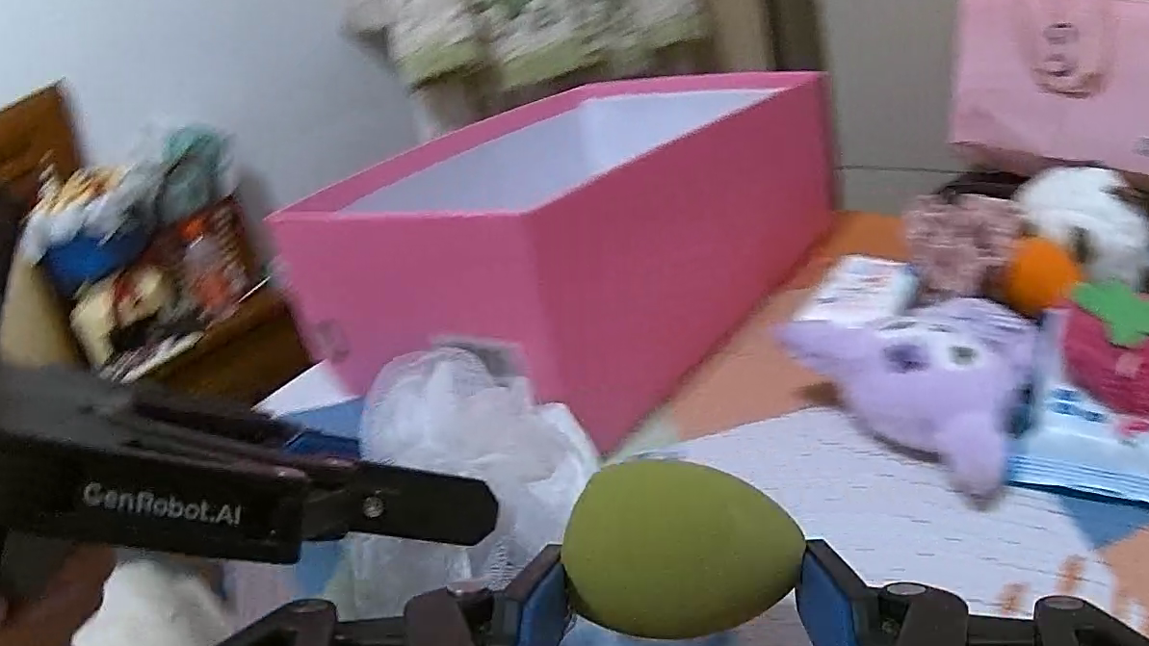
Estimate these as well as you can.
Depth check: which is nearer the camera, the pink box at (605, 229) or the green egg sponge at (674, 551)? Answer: That's the green egg sponge.
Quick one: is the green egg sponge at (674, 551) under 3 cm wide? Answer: No
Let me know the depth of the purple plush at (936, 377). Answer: Its depth is about 252 mm.
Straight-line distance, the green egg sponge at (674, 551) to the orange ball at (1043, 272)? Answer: Roughly 275 mm.
